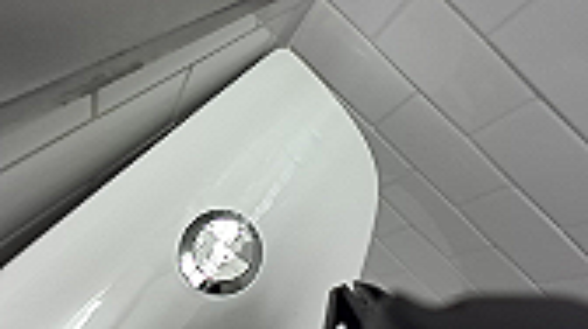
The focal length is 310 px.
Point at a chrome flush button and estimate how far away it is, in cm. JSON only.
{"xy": [218, 250], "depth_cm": 22.1}
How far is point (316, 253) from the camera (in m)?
0.256
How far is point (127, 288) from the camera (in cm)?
18.6
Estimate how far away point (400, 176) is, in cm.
43.6
